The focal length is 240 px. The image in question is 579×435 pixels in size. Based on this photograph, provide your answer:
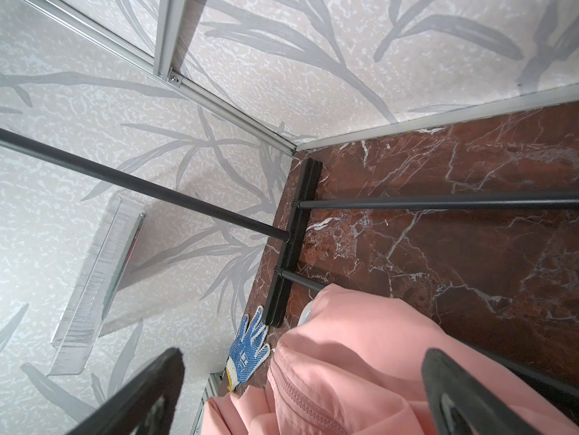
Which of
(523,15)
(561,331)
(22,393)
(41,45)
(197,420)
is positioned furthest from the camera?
(197,420)

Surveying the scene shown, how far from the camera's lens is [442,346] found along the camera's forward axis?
0.166m

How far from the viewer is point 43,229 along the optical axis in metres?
0.562

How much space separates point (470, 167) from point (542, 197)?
0.097 m

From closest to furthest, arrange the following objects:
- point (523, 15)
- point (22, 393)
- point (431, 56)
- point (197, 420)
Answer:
point (523, 15), point (431, 56), point (22, 393), point (197, 420)

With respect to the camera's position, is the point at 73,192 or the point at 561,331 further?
the point at 73,192

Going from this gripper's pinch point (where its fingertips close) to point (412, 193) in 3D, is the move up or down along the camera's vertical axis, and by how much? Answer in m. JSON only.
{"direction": "up", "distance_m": 0.087}

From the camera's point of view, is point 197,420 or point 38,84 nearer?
point 38,84

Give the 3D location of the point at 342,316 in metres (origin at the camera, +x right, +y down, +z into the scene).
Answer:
(0.052, 0.090, 0.235)

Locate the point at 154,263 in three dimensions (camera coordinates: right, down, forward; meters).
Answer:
(-0.363, 0.116, 0.676)

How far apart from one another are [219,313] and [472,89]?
0.795 m

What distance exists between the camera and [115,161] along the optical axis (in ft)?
1.996

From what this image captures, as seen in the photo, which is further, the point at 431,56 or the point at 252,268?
the point at 252,268

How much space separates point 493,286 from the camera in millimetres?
265

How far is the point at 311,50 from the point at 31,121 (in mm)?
591

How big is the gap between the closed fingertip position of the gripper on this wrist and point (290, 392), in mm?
162

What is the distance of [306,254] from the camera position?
56.2 cm

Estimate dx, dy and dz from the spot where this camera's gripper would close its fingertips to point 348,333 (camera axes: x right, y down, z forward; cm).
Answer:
(5.0, 4.9, 12.7)

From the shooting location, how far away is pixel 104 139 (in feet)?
1.946

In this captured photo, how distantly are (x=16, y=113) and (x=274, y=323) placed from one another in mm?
670

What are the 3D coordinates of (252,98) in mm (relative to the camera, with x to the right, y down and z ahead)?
(-90, -275, 610)

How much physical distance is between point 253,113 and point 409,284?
1.855 ft

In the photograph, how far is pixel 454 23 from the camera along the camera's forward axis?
26.6 centimetres

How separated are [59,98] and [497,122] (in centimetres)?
81.3

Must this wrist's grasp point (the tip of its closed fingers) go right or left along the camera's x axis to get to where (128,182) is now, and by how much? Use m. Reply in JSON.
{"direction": "left", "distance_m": 0.270}

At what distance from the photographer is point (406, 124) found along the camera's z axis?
44.7cm

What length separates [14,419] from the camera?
0.581 m
